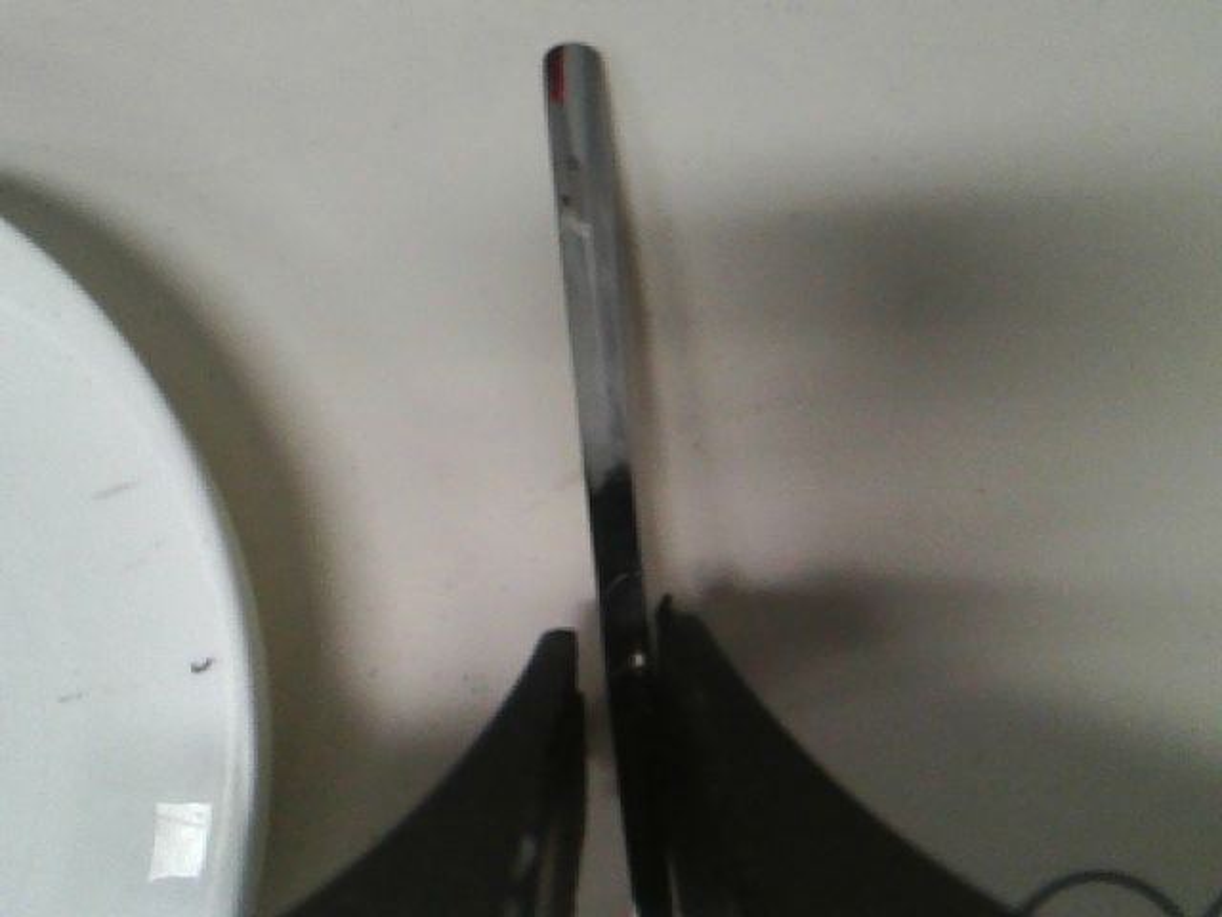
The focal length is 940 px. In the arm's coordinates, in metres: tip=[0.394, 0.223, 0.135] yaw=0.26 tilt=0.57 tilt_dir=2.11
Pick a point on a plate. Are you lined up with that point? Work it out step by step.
Plate: at (128, 698)
Going straight down, the gripper lands at: (638, 690)
Error right in the image ≈ -0.076 m
Error up in the image ≈ -0.002 m
Image right, in the arm's axes = (cos(yaw), sin(yaw)) = (cos(0.26), sin(0.26)) = (0.966, 0.257)
Image up, in the arm's axes = (-sin(yaw), cos(yaw)) = (-0.257, 0.966)
Move = error right × image right + error up × image up = -0.076 × (0.966, 0.257) + (-0.002) × (-0.257, 0.966) = (-0.073, -0.021) m
Goal = tip + move = (0.394, 0.223) + (-0.073, -0.021) = (0.321, 0.202) m
Length of the move = √((-0.073)² + (-0.021)²) = 0.076 m
Lined up (within 0.02 m)? 0.076 ≥ 0.02, so no
